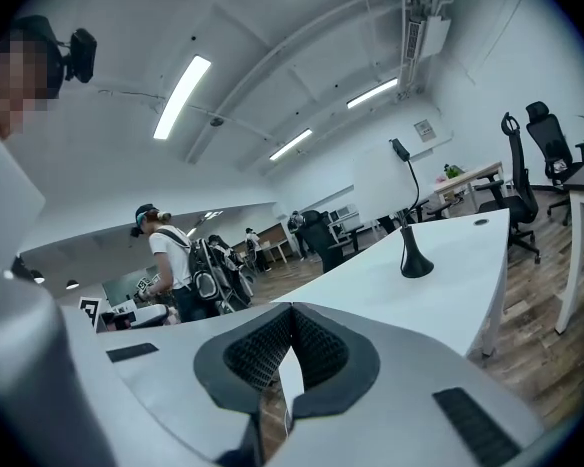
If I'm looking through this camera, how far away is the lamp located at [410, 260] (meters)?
0.4 meters

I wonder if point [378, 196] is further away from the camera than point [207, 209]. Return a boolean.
false

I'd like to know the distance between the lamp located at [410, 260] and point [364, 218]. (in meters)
0.2 meters

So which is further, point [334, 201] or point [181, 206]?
point [334, 201]

